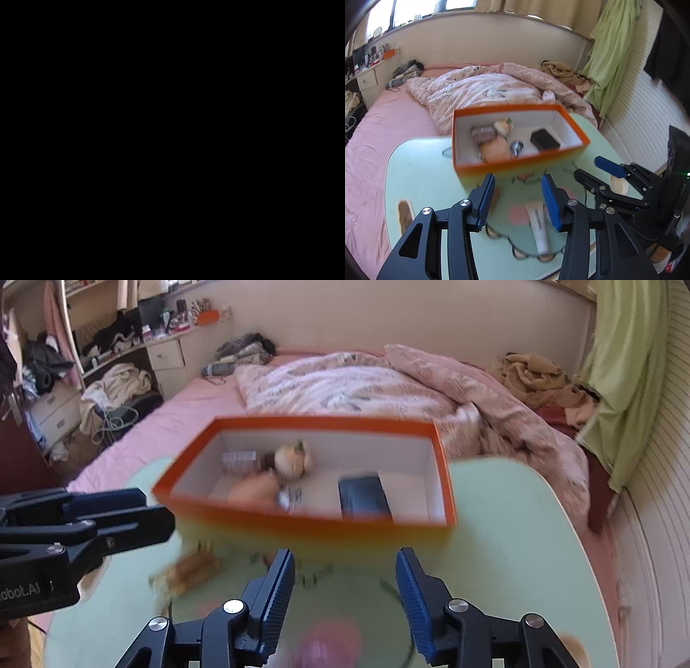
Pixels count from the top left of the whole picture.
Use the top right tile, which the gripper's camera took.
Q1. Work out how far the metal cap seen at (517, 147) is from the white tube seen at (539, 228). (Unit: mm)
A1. Approximately 152 millimeters.

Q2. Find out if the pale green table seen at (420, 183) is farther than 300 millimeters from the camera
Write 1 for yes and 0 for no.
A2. 0

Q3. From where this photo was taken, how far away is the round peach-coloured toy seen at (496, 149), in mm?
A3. It's about 228 millimeters away.

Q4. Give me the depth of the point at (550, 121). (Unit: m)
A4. The camera is 0.334 meters from the point at (550, 121).

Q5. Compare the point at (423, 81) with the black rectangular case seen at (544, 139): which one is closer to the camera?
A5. It's the black rectangular case seen at (544, 139).

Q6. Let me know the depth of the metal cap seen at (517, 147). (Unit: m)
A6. I'd estimate 0.255 meters.

